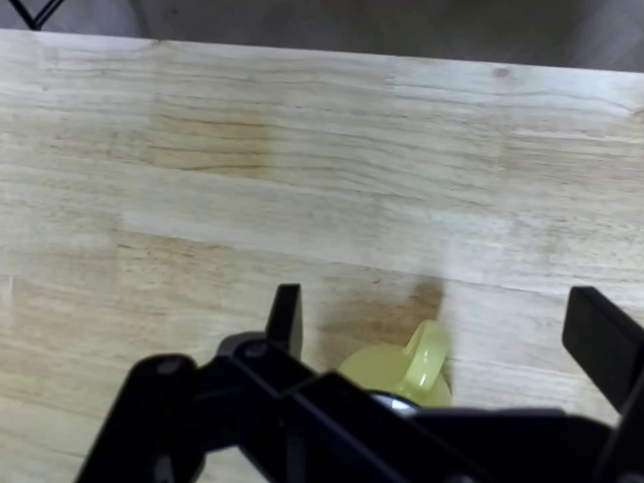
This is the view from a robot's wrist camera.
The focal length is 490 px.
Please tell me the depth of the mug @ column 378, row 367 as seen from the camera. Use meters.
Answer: 0.296
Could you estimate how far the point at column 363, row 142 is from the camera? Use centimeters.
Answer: 32.6
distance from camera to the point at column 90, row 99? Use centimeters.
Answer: 37.1
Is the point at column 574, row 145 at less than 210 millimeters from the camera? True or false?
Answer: False.
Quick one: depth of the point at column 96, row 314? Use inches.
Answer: 15.8
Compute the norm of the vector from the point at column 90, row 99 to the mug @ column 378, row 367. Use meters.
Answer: 0.283
